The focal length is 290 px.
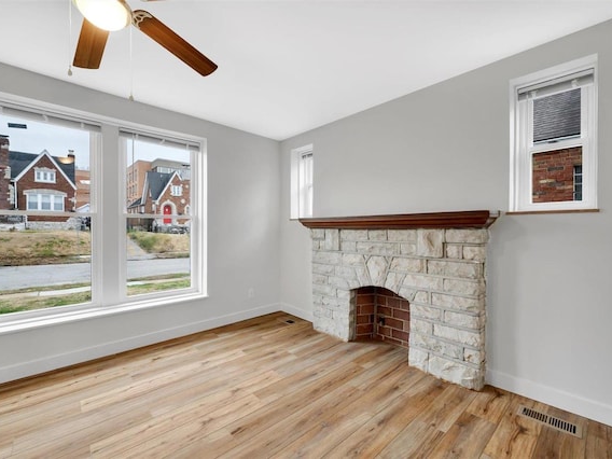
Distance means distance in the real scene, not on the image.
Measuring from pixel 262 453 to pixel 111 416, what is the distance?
1115 millimetres

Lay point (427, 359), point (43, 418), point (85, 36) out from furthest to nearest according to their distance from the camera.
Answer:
point (427, 359), point (43, 418), point (85, 36)

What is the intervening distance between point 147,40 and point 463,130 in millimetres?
2586

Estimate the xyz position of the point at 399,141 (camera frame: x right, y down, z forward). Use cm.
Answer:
(94, -90, 296)

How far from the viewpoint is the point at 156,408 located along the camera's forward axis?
200 centimetres

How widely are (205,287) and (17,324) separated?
1689mm

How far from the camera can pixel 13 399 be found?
6.73 ft

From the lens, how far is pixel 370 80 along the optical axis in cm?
260

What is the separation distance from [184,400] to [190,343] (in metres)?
1.06

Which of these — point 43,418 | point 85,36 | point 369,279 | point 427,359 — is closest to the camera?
point 85,36

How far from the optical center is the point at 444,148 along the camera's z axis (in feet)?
8.63

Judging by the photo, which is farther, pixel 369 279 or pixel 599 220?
pixel 369 279

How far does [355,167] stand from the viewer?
3.36 m

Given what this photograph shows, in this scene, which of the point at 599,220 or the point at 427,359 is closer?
the point at 599,220

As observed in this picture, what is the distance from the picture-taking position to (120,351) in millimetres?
2831

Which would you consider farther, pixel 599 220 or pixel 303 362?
pixel 303 362

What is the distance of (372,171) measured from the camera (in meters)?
3.21

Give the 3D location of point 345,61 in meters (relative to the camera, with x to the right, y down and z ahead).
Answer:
(0.31, -1.34, 2.31)

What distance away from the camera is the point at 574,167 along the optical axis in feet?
6.96

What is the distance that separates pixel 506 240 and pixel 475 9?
1.61 m

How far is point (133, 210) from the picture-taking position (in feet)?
9.99

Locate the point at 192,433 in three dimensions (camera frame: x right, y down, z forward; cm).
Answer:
(-72, 128, 177)

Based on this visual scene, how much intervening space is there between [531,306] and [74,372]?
3.78 meters
